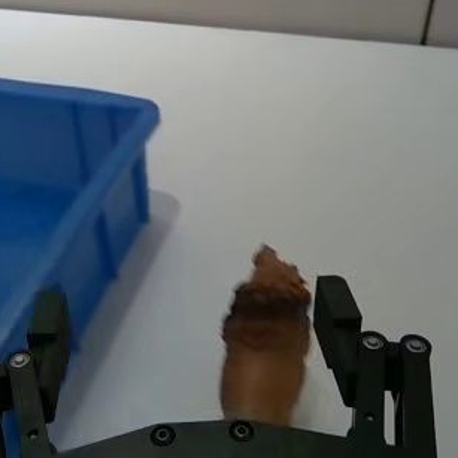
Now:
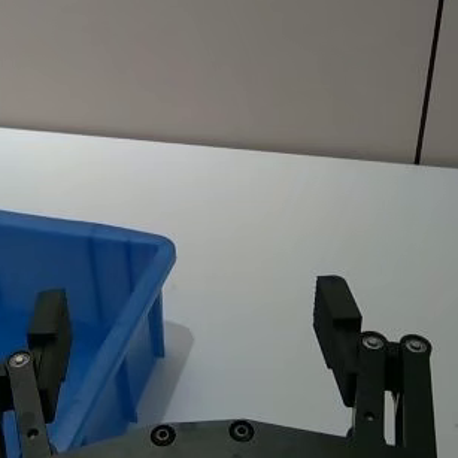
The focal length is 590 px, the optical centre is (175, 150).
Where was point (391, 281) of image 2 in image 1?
[383, 155]
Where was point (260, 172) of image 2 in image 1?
[257, 51]
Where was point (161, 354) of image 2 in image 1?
[146, 219]
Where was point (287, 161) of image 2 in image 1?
[286, 41]
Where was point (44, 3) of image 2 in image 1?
out of view
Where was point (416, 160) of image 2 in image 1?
[423, 39]
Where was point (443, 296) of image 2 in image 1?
[434, 170]
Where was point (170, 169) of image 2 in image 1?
[165, 47]
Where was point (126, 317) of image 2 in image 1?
[105, 174]
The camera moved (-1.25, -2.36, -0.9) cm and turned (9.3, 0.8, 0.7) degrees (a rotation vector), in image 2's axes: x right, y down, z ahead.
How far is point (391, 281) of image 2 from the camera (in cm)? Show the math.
Same point in image 1: (383, 155)
Lens distortion: small
Corrected for the turn = (383, 155) rotated by (-9.3, -0.8, -0.7) degrees = (377, 249)
Shift in y = 249 - 281 = -32 px
Pixels from centre = 249 - 150 = 99 px
Depth = (focal length * move down - pixels from centre * move ahead) / shift = (590 * (-2.36) - 99 * (-0.9)) / (-32) = (-1392.4 - (-89.1)) / (-32) = -1303.3 / (-32) = 40.7 cm
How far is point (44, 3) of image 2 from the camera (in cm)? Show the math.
Same point in image 1: out of view, so can't triangulate
Depth ~ 58.1 cm
